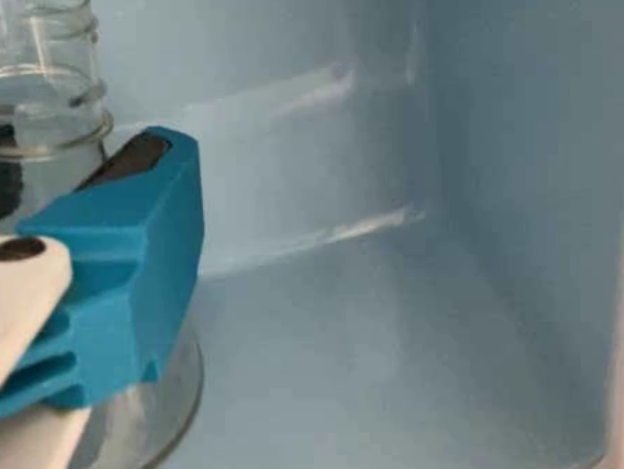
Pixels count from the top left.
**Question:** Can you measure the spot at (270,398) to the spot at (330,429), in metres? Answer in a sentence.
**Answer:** The estimated distance from the spot at (330,429) to the spot at (270,398) is 0.022 metres.

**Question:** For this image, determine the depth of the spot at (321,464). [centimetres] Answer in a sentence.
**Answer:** From the lens, the spot at (321,464) is about 18.0 centimetres away.

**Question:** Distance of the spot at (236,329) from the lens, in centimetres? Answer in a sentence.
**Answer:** The spot at (236,329) appears at a camera distance of 21.8 centimetres.

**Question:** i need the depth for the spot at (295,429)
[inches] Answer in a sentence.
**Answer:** The distance from the camera to the spot at (295,429) is 7.4 inches.

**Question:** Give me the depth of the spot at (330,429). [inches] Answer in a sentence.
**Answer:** Along the camera's viewing axis, the spot at (330,429) is 7.4 inches out.

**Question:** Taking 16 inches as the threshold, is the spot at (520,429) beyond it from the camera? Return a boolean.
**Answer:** False

